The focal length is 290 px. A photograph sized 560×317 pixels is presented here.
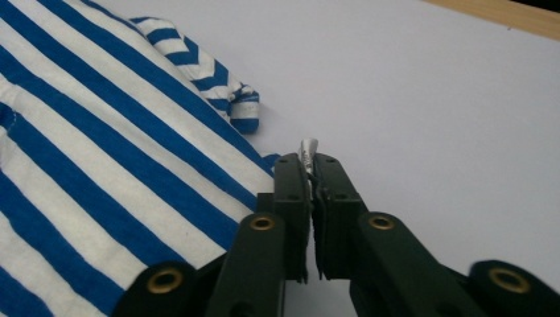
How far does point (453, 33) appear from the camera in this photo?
0.773ft

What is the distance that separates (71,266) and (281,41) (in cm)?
20.5

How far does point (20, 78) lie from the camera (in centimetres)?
13.0

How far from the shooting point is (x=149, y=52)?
0.486 feet

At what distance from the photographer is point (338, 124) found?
17.6 centimetres

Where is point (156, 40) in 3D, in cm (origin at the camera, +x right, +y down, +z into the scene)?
(-7.5, -7.2, 17.3)

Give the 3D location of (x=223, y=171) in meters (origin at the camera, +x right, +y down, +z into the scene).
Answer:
(-0.022, 0.005, 0.114)

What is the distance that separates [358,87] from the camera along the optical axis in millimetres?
196

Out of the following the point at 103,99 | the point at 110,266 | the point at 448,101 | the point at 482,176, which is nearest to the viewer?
the point at 110,266

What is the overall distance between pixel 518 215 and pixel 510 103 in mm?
85

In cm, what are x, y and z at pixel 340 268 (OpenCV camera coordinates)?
(1.6, 3.0, 7.7)

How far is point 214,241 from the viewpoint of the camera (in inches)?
3.64

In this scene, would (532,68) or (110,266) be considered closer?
(110,266)

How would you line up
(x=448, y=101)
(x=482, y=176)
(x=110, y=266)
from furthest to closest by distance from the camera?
(x=448, y=101), (x=482, y=176), (x=110, y=266)

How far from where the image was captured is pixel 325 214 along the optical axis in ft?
0.250

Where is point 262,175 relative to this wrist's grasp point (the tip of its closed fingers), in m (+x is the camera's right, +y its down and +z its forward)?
(-0.016, 0.000, 0.009)

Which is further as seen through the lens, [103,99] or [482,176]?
[482,176]

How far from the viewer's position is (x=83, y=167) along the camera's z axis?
0.098 m

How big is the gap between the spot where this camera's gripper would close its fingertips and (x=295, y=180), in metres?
0.027

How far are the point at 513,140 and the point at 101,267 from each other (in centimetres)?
20.9

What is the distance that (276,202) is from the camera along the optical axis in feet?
0.246

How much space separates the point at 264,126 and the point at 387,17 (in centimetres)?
16.6

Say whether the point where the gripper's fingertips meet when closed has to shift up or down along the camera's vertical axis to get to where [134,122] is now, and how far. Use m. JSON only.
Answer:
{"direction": "up", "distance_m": 0.021}

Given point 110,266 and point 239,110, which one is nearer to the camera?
point 110,266

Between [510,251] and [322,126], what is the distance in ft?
0.358

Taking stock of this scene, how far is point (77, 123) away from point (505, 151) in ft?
0.705

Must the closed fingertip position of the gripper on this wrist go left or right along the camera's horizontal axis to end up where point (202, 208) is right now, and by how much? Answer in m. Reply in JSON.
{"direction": "left", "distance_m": 0.035}
